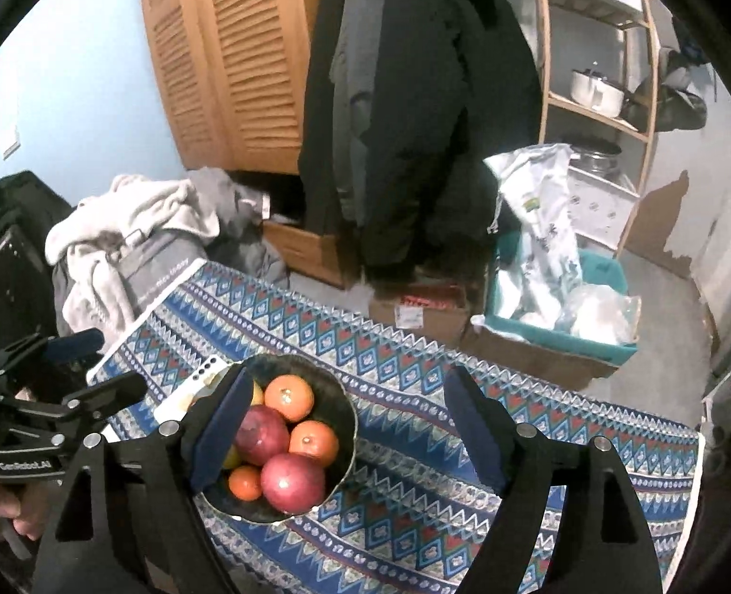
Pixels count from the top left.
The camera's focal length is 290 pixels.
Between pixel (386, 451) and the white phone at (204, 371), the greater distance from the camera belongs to the white phone at (204, 371).
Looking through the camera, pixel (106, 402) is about 0.10 metres away.
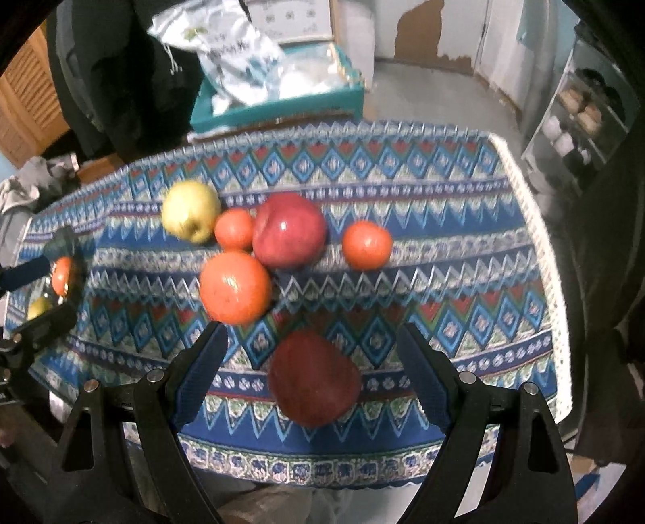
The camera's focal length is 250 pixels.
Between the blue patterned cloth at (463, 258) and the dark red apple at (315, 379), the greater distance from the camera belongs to the blue patterned cloth.
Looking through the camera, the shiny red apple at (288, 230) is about 0.20 metres away.
